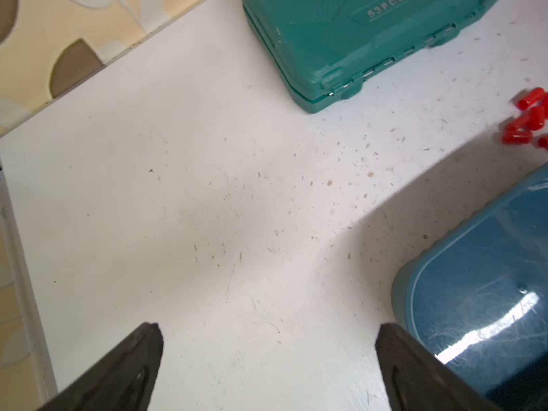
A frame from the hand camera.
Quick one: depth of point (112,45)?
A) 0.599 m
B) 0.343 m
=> B)
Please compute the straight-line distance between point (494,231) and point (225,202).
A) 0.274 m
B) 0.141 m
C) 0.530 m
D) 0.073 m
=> A)
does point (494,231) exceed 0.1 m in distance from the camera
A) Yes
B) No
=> A)
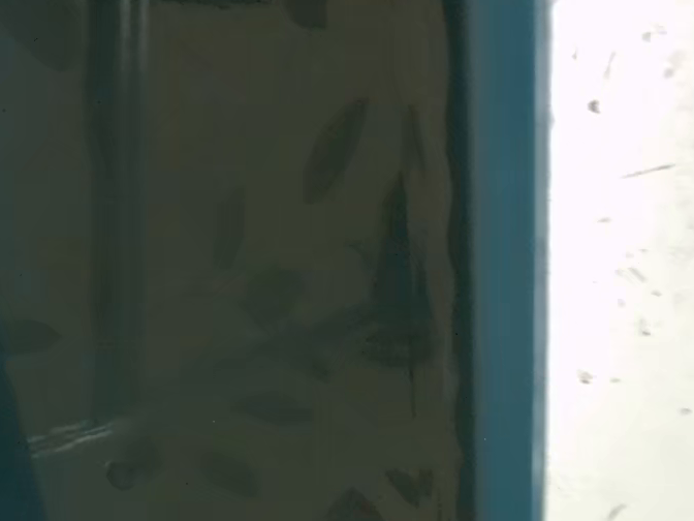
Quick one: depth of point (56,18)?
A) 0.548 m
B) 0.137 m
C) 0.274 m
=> B)
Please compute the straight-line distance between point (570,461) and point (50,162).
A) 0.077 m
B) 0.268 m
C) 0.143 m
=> C)
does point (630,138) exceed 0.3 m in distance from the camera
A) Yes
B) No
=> B)
